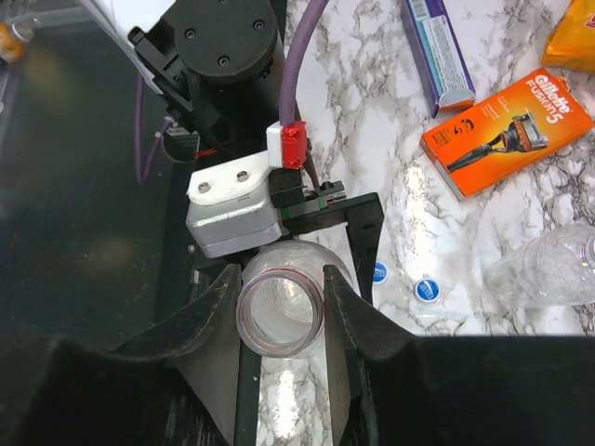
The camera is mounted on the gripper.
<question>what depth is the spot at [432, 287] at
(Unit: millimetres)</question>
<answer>432</answer>
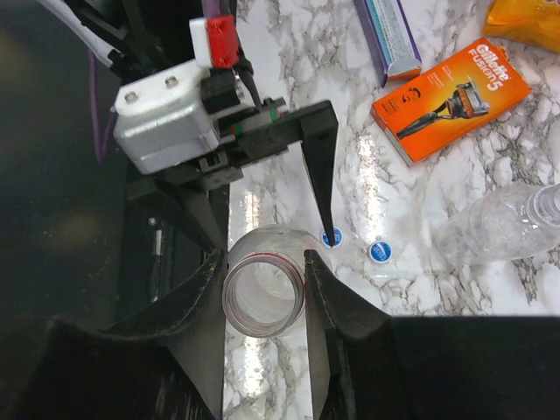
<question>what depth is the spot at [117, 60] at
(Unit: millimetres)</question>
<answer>370</answer>
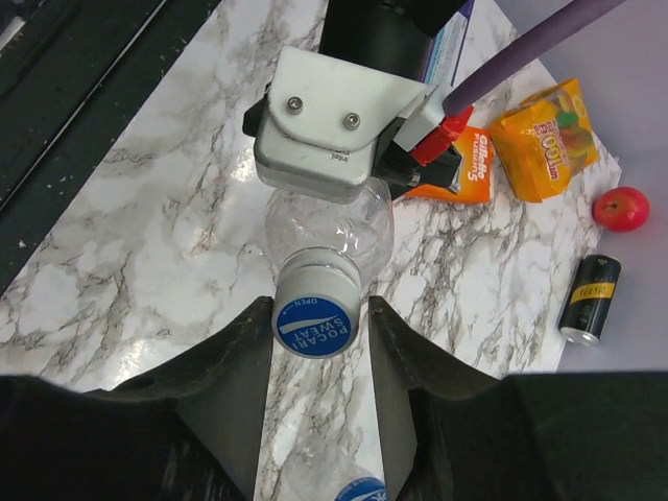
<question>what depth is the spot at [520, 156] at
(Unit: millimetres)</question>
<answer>562</answer>
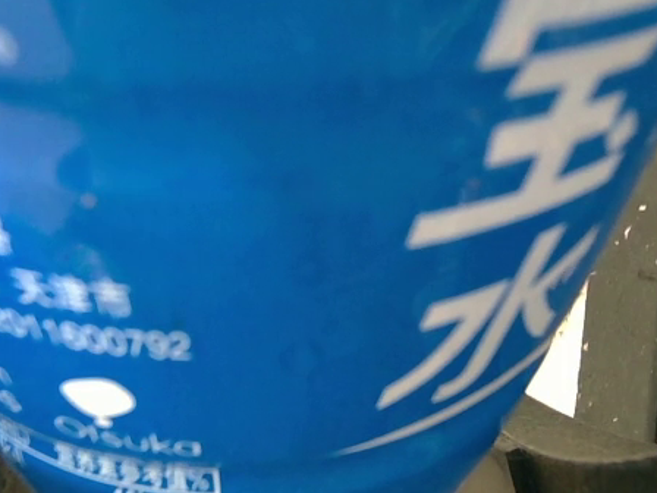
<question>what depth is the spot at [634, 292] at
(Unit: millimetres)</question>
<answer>247</answer>
